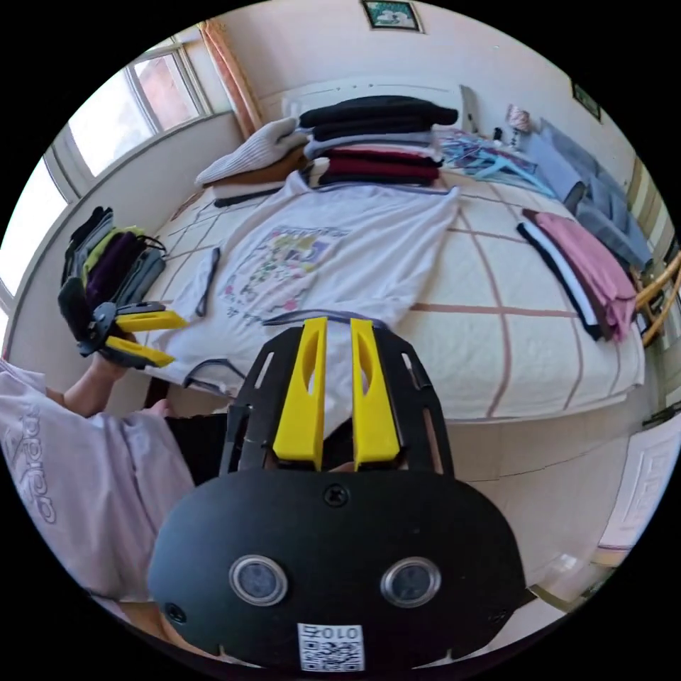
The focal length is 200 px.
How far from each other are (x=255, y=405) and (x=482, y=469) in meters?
0.930

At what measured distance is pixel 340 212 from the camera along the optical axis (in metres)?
0.383

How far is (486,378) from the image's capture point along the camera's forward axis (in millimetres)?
230

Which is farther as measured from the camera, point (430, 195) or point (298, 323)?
point (430, 195)

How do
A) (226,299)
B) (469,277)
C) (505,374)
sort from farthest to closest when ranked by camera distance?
1. (226,299)
2. (469,277)
3. (505,374)

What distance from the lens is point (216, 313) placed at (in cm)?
33.2

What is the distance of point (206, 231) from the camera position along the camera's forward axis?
0.510 meters

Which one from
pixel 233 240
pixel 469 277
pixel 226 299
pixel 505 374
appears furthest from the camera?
pixel 233 240

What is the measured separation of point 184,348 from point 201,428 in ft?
0.538

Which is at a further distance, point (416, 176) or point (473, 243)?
point (416, 176)

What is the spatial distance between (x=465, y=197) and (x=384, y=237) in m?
0.325

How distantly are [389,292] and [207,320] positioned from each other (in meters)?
0.330

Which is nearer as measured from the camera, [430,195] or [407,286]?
[407,286]

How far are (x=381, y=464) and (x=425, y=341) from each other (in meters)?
0.223

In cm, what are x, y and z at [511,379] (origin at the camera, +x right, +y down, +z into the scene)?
(24.2, 4.5, 22.0)

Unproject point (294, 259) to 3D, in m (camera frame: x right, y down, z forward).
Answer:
(-0.084, -0.160, 0.339)

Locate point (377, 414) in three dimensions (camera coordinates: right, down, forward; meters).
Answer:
(0.014, 0.025, 0.071)

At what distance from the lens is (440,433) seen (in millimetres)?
65

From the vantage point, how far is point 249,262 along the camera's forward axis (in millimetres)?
364

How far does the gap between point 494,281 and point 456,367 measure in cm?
17.2

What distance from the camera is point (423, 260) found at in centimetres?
29.3

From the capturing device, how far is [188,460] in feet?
0.822

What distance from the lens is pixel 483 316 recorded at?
0.248m
